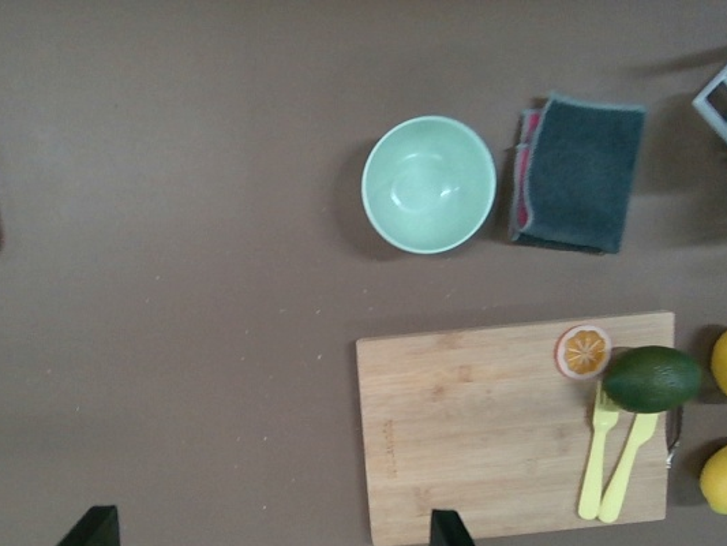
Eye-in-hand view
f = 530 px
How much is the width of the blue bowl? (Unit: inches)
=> 4.8
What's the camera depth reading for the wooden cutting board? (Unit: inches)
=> 22.0
